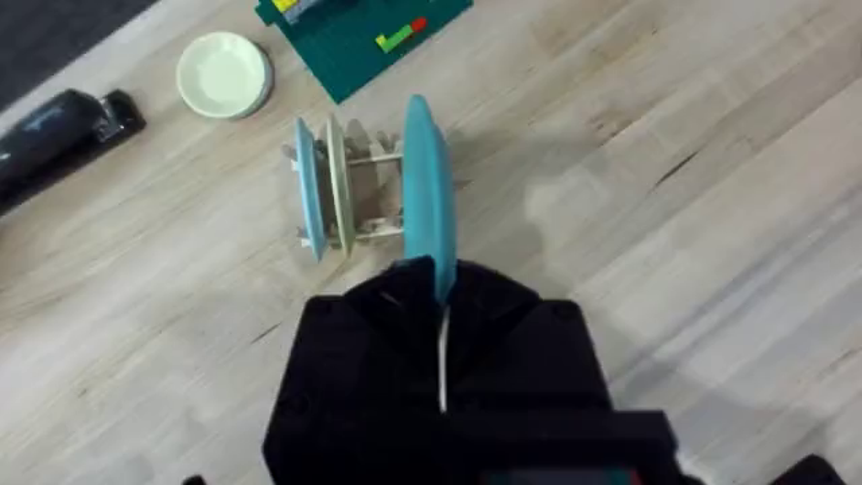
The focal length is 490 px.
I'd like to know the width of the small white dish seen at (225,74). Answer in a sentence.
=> The breadth of the small white dish seen at (225,74) is about 8.6 cm.
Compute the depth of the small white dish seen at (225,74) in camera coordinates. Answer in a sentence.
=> The small white dish seen at (225,74) appears at a camera distance of 44.9 cm.
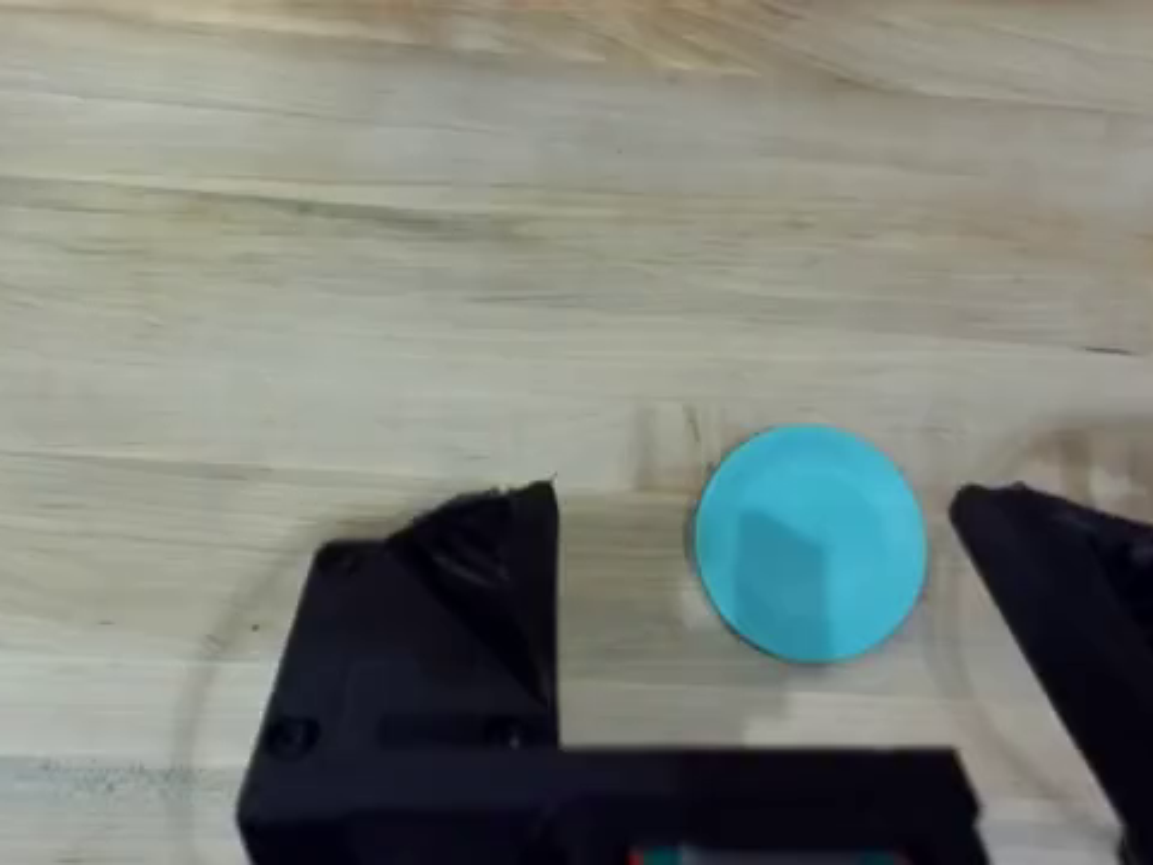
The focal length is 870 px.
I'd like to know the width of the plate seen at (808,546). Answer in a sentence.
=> The breadth of the plate seen at (808,546) is about 11.7 cm.
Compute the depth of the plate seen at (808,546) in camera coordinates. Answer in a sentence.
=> The plate seen at (808,546) appears at a camera distance of 43.1 cm.
